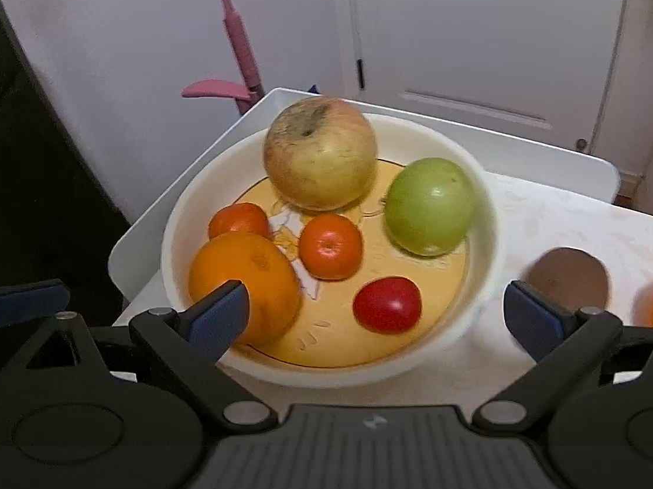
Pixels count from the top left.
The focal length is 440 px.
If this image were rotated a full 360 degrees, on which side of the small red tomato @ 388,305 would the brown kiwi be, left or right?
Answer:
right
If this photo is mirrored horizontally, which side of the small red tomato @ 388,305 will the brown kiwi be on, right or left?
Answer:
left
